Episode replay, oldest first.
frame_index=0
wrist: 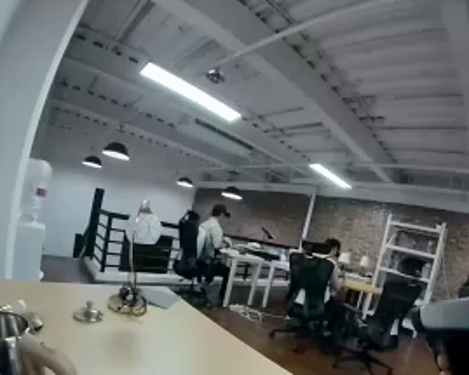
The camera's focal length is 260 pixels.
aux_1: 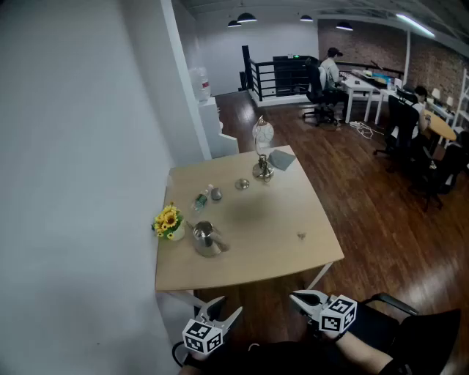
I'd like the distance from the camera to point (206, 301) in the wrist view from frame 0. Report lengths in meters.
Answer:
~3.33 m
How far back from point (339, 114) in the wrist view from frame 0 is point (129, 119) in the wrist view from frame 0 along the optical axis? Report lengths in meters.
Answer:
~2.03 m
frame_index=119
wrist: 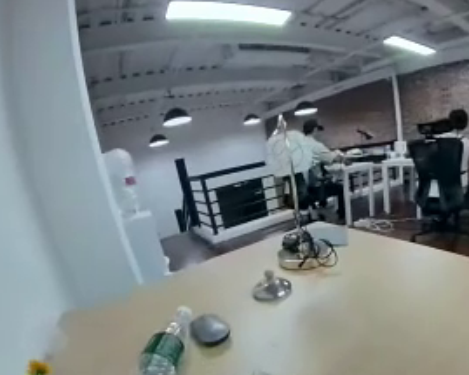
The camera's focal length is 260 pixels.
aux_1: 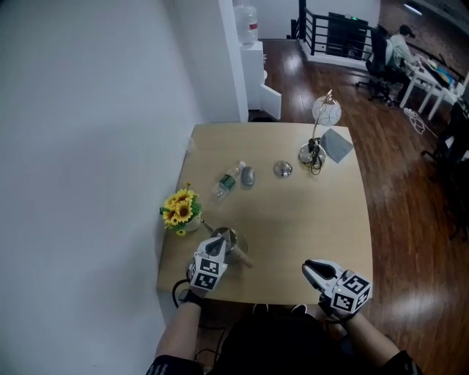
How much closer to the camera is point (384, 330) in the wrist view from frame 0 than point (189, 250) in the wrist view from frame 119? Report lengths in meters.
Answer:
1.90 m
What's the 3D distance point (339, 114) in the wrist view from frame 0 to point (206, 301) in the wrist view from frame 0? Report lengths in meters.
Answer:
~2.96 m
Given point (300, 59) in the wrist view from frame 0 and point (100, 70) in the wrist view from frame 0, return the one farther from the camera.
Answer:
point (100, 70) in the wrist view from frame 0
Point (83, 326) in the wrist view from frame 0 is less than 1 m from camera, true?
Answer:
yep
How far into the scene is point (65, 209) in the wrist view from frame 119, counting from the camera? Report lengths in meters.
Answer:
~0.94 m
